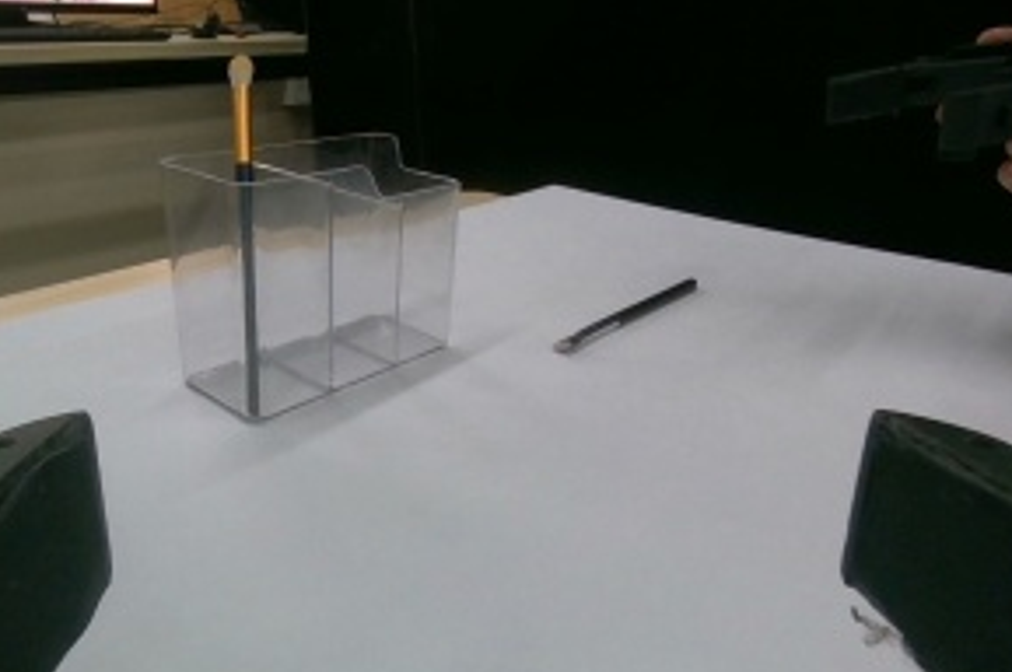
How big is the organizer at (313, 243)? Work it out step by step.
True size ≈ 12.9 cm
Edges: (177, 290), (452, 262)
Size in the image = √((452 - 177)² + (290 - 262)²) = 276 px
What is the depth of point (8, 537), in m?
0.070
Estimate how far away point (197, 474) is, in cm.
28.5
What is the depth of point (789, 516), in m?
0.274
